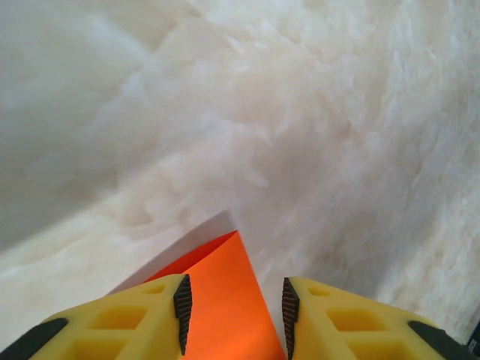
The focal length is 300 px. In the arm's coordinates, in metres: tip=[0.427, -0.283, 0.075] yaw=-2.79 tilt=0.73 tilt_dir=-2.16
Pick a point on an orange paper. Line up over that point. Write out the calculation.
Orange paper: at (232, 328)
Where the gripper would land: (167, 249)
Error right in the picture: about 0.036 m
Error up in the picture: about -0.049 m
Picture right, in the arm's axes = (cos(yaw), sin(yaw)) = (cos(-2.79), sin(-2.79)) = (-0.939, -0.344)
Picture up, in the arm's axes = (-sin(yaw), cos(yaw)) = (0.344, -0.939)
Move = error right * picture right + error up * picture up = 0.036 * (-0.939, -0.344) + (-0.049) * (0.344, -0.939) = (-0.051, 0.034) m
New position = tip + move = (0.427, -0.283) + (-0.051, 0.034) = (0.376, -0.249) m
Distance to move = sqrt((-0.051)^2 + 0.034^2) = 0.061 m
Lined up already (within 0.02 m)? 0.061 >= 0.02, so no
